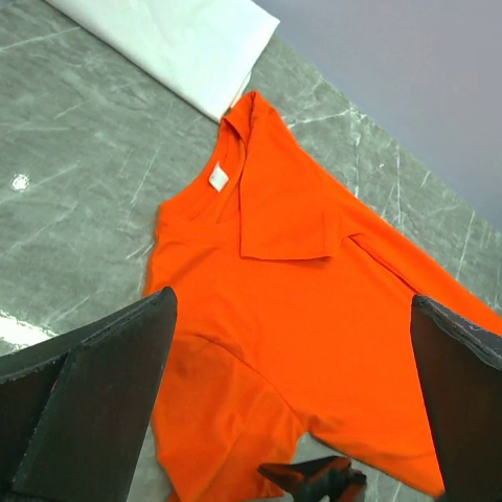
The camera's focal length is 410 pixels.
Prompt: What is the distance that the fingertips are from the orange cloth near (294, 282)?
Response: ~14.0 inches

